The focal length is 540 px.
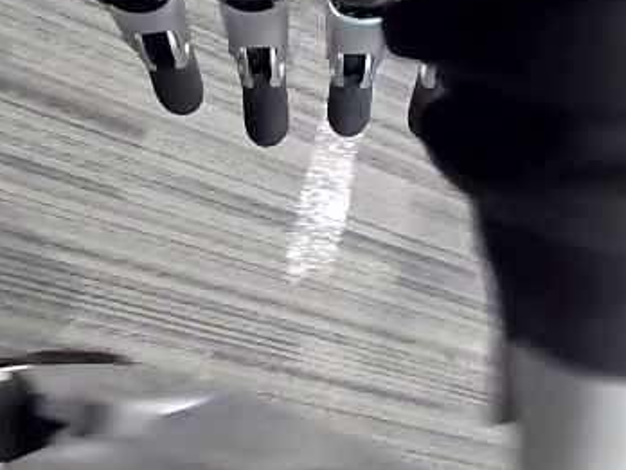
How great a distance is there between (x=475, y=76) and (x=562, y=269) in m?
0.025

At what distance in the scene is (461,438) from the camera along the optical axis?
69.9 centimetres

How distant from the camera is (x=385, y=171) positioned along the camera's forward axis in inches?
27.78

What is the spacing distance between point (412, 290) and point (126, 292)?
349 mm

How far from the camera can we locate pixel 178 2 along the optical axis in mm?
137

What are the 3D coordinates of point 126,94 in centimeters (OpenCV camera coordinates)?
(-20.9, -15.8, 60.8)

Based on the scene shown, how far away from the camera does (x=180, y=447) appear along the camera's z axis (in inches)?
6.94

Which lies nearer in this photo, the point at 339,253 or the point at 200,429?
the point at 200,429

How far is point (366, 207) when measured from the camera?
689 mm

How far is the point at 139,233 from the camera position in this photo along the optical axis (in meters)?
0.593

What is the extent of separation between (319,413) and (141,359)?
0.212m

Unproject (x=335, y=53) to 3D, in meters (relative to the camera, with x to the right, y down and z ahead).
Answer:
(0.007, -0.056, 0.163)

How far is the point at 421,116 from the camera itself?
73 millimetres

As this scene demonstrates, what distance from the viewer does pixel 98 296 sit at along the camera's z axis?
0.571 m

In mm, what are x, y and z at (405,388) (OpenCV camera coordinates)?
(117, 192, 678)

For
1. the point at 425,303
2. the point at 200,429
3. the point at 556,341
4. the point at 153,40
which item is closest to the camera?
the point at 556,341

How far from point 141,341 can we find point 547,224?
57.1cm

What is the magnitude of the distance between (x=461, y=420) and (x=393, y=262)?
0.739 ft

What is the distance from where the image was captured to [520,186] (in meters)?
0.060

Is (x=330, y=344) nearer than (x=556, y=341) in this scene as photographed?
No

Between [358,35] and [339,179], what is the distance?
53.5 cm

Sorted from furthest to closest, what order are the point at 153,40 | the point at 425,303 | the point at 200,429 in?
the point at 425,303, the point at 200,429, the point at 153,40
